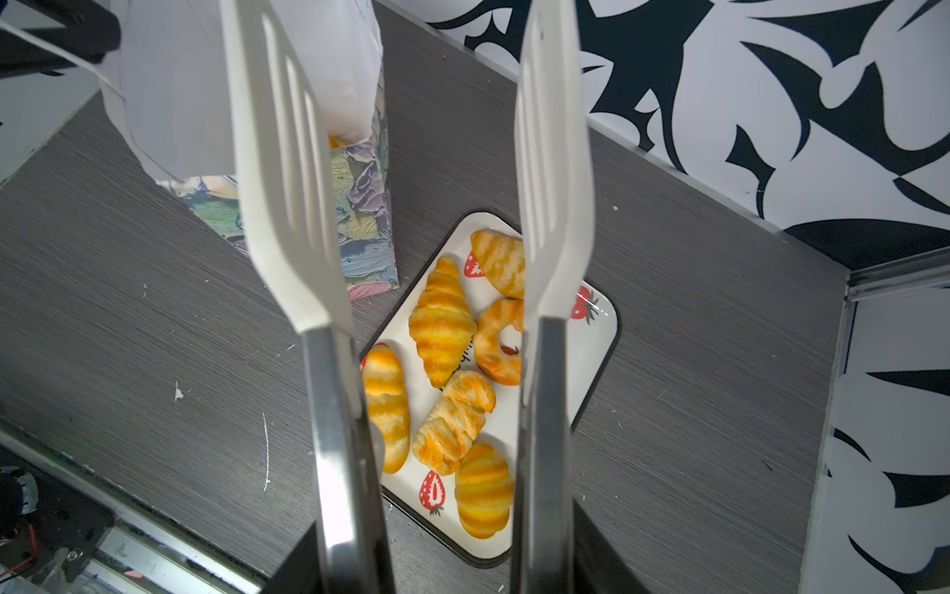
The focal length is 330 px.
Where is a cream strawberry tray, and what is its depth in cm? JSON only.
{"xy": [417, 489], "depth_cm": 38.9}
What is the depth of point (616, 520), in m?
0.412
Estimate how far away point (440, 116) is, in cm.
51.6
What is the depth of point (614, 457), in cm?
43.0
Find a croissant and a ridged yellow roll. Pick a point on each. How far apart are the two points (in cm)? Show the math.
Croissant: pixel (440, 320), depth ≈ 39.0 cm
Ridged yellow roll: pixel (483, 477), depth ≈ 36.4 cm
Offset in the image plane ≈ 16.6 cm
Depth offset = 39.0 - 36.4 = 2.6 cm
Distance = √(offset in the image plane² + depth offset²) = √(16.6² + 2.6²) = 16.8 cm
